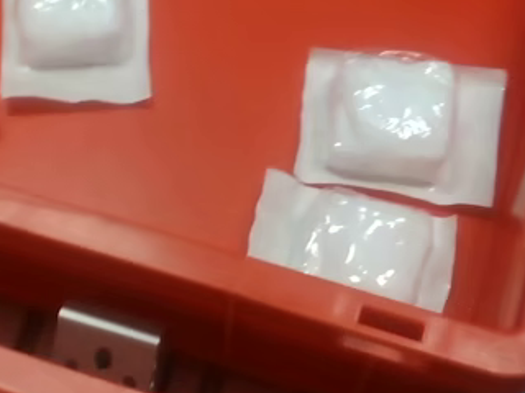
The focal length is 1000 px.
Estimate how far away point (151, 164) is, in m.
0.45
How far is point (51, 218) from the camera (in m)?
0.36
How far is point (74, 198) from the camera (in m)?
0.45
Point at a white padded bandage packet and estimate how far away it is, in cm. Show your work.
Pixel: (389, 249)
Edge pixels: (256, 215), (453, 266)
Apparent size = sqrt((453 - 256)^2 + (266 - 215)^2) = 203 px
Physical size ≈ 8.3 cm
Distance = focal length * physical size / apparent size = 1000 * 8.3 / 203 = 40.9 cm
